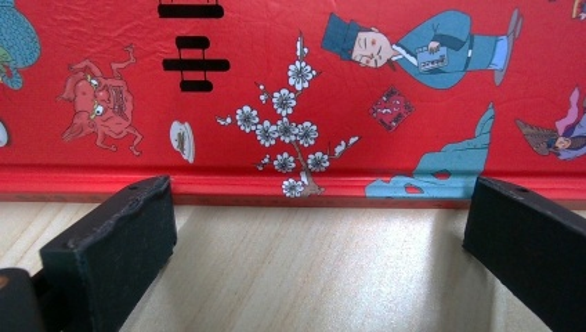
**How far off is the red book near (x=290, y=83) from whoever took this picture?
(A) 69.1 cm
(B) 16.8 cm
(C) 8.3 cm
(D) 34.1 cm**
C

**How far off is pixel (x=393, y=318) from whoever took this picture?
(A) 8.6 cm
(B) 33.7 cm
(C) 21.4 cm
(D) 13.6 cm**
A

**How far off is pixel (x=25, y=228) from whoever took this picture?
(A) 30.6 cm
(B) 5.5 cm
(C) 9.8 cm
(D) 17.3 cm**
C

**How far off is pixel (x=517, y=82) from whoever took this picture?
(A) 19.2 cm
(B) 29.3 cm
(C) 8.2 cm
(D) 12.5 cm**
C

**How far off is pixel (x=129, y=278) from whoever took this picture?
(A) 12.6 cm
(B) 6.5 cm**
B

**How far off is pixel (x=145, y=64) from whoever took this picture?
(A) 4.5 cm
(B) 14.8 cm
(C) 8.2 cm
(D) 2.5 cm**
C

